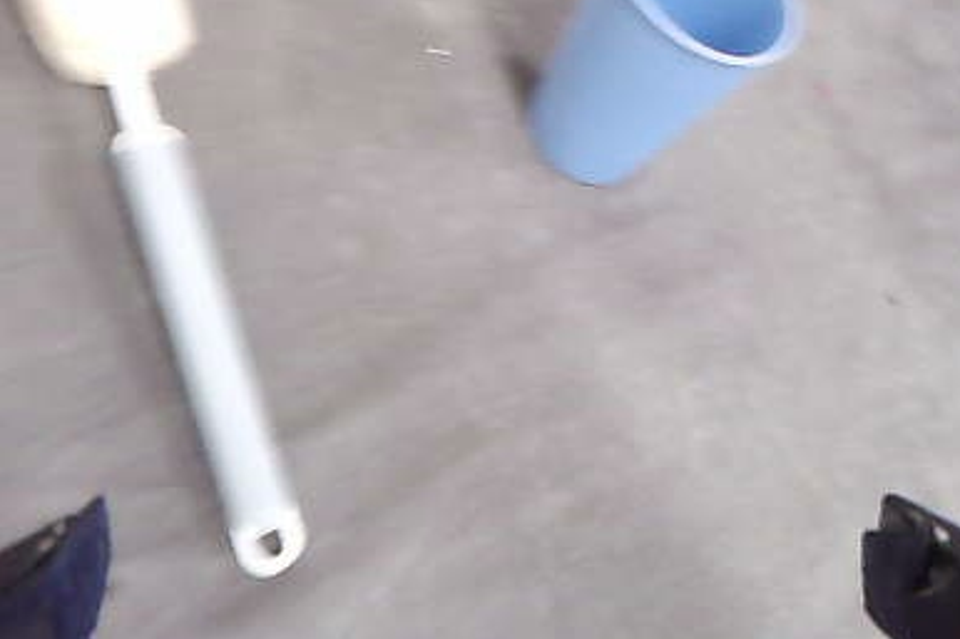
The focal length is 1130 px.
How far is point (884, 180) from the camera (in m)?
0.599
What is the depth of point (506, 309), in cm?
46.1
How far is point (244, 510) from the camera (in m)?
0.362
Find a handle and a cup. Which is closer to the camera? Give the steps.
Handle: at (152, 160), depth ≈ 40.1 cm
Cup: at (692, 8), depth ≈ 47.6 cm
Comparison: 40.1 < 47.6
Answer: handle
